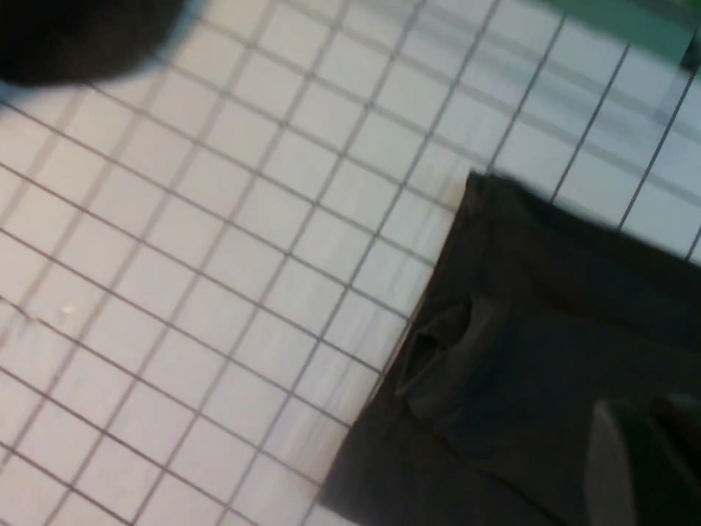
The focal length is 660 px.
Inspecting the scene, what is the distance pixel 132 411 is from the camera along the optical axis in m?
0.418

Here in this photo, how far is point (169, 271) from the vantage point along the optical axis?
42.6cm

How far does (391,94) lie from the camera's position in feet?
1.447

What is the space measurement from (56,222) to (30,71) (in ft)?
0.332

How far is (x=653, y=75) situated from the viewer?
16.37 inches

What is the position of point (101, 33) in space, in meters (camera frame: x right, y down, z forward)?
(-0.157, -0.145, 0.438)

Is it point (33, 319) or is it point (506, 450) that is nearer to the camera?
point (506, 450)

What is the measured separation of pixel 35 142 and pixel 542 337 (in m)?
0.345

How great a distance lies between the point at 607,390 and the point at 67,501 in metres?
0.328

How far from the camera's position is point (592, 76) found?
0.422 m

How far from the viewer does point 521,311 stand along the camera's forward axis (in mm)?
382

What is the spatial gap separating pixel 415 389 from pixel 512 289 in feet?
0.284

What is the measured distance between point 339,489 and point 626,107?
29.6cm

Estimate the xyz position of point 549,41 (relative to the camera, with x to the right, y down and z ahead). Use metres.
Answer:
(0.130, -0.145, 0.429)

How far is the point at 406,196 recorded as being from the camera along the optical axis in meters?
0.426

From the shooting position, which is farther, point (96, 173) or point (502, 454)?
point (96, 173)

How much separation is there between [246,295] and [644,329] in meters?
0.239

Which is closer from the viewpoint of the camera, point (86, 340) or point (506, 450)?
point (506, 450)

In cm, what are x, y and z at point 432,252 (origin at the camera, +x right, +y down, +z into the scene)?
(5.2, -0.7, 41.6)

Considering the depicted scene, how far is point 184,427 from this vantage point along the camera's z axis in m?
0.414

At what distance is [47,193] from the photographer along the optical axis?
444mm
